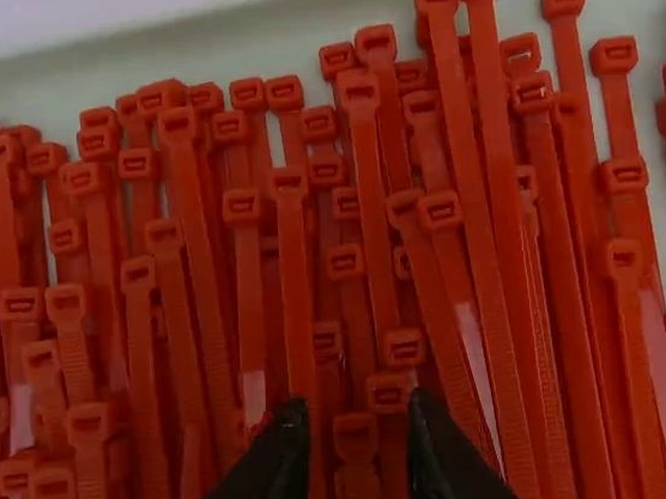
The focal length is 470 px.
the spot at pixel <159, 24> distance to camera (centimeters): 12.5
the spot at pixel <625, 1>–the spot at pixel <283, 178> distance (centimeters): 9.6
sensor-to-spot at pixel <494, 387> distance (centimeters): 9.5
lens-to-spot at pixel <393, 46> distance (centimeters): 11.2
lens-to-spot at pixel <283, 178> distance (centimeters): 11.1
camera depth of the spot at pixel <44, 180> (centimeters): 12.9
